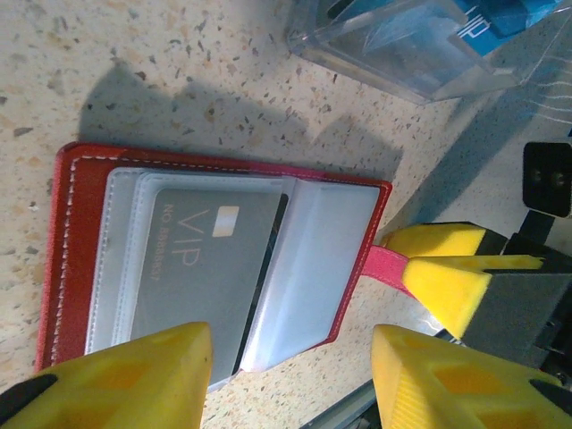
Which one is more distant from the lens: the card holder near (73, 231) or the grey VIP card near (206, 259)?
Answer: grey VIP card
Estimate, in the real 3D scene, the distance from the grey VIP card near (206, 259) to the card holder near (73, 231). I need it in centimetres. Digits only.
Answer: 4.1
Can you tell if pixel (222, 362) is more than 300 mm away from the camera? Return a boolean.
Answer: False
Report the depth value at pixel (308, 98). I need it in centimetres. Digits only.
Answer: 13.3
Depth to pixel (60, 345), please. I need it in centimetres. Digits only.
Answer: 9.4
